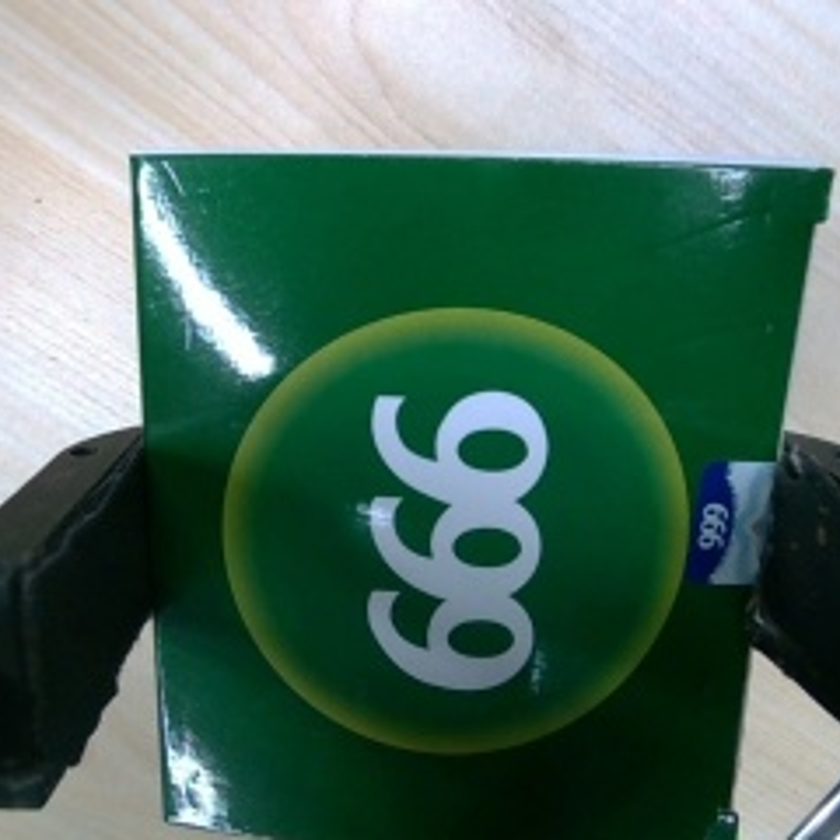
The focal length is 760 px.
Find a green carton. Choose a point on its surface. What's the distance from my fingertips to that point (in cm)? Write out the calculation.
Where the fingertips would meet: at (439, 478), depth ≈ 11.2 cm
Green carton: at (463, 316), depth ≈ 8.2 cm
Forward = object depth - fingertip depth = 8.2 - 11.2 = -3.0 cm
Right of the fingertips ≈ 0.0 cm
Down from the fingertips ≈ -2.0 cm
Straight-line distance = sqrt(forward^2 + right^2 + down^2) = sqrt((-3.0)^2 + 0.0^2 + (-2.0)^2) = 3.6 cm
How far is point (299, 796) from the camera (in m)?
0.097
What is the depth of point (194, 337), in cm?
8.6
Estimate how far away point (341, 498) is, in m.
0.088
